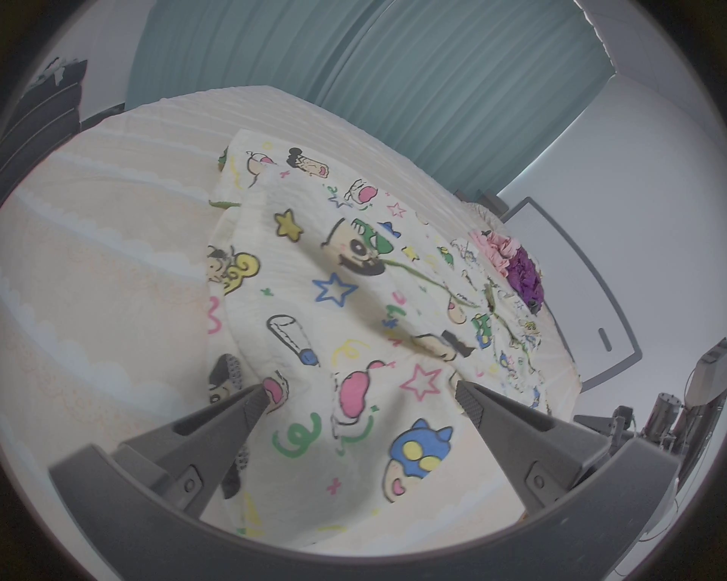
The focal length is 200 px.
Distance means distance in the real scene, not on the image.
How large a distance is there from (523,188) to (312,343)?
2212mm

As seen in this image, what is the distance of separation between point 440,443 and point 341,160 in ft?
1.505

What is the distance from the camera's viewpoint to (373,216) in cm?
26.2

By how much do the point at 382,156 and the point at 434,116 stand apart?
3.192ft

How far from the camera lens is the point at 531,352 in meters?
0.306

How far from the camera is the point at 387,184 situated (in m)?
0.423

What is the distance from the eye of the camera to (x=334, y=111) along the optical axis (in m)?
1.012

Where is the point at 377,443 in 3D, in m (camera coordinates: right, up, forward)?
(0.008, -0.086, 0.093)

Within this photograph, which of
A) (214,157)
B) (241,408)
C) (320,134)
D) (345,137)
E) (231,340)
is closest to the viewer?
(241,408)

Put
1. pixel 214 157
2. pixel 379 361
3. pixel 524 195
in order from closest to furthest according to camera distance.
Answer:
pixel 379 361
pixel 214 157
pixel 524 195

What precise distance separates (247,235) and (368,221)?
0.129 m

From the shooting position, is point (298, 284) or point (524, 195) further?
point (524, 195)

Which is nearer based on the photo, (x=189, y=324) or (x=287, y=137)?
(x=189, y=324)

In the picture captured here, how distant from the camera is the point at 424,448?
0.102 metres

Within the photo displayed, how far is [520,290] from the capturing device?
1.937 feet

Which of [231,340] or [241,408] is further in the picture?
[231,340]

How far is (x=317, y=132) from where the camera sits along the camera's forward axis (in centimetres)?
41.7

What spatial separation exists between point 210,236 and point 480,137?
190.5cm

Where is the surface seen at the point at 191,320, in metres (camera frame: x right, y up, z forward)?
(-0.092, -0.016, 0.084)

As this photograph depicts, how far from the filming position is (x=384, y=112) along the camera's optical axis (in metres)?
1.040

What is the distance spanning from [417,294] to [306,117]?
2.145 ft

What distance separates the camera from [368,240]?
19.5cm

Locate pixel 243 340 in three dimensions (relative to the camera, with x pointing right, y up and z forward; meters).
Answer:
(-0.063, -0.026, 0.092)
